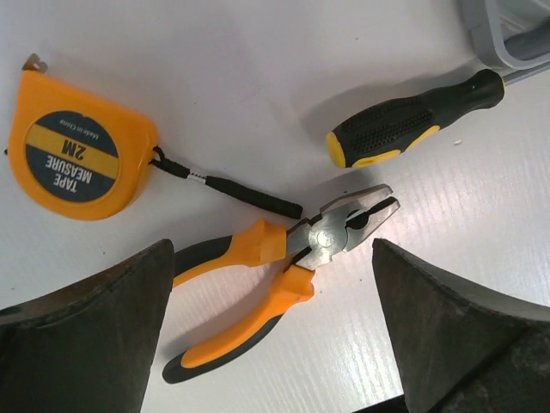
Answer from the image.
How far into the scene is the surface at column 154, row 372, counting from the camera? 0.200 m or so.
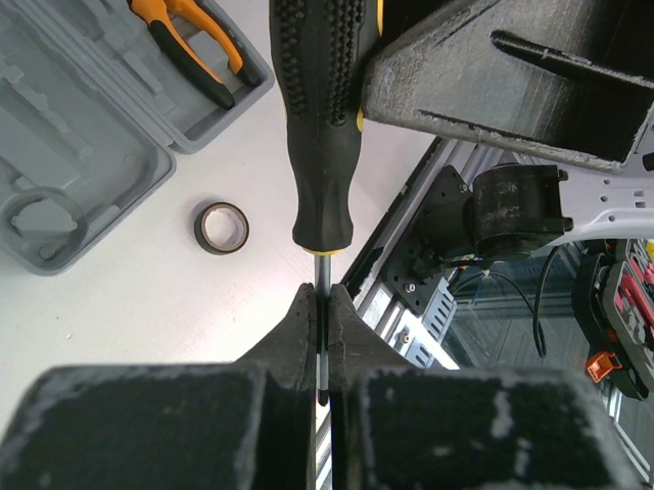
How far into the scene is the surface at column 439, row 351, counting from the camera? 0.456 m or so.
